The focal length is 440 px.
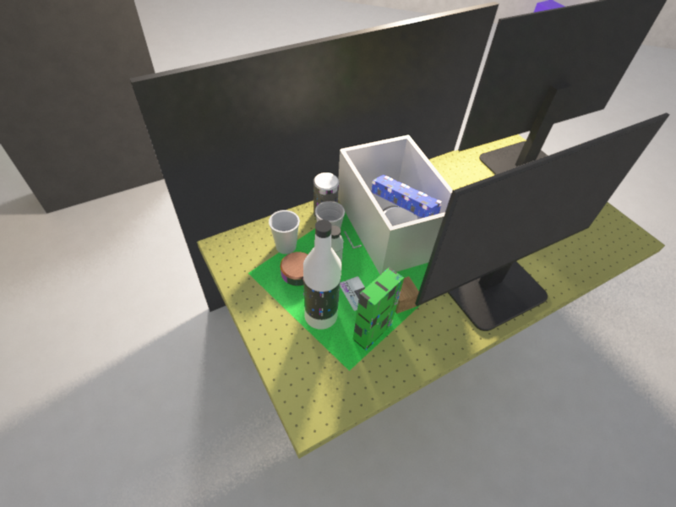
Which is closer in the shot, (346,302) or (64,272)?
(346,302)

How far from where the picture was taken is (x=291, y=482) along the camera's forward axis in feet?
4.563

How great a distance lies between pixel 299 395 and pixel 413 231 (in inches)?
17.13

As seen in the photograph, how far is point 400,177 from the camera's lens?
127.3cm

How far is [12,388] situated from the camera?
5.062 feet

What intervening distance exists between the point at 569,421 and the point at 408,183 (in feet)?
3.492

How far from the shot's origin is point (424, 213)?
1050mm

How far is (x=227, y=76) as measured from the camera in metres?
1.112

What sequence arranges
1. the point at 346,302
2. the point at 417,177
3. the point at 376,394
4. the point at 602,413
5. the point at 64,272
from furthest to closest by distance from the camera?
the point at 64,272, the point at 602,413, the point at 417,177, the point at 346,302, the point at 376,394

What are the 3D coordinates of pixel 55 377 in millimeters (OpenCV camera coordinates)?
(-1022, 447, 1575)

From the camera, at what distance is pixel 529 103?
119.0 cm

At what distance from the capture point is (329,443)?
57.98 inches

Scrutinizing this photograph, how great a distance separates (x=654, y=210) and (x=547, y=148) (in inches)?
25.75

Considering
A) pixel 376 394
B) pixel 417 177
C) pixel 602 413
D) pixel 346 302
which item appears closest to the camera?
pixel 376 394

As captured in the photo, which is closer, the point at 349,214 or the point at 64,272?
the point at 349,214

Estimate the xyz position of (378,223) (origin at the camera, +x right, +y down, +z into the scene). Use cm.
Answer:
(9.3, -7.0, 101.4)

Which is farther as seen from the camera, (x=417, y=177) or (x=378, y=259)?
(x=417, y=177)

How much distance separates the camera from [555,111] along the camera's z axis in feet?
4.024

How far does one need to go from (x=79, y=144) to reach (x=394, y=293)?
1733 mm

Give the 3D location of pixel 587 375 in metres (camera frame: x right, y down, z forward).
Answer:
(0.958, 0.469, 1.672)

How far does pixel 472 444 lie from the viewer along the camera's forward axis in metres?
1.490

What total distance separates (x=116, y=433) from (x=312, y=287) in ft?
3.473

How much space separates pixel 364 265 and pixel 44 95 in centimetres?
152.5
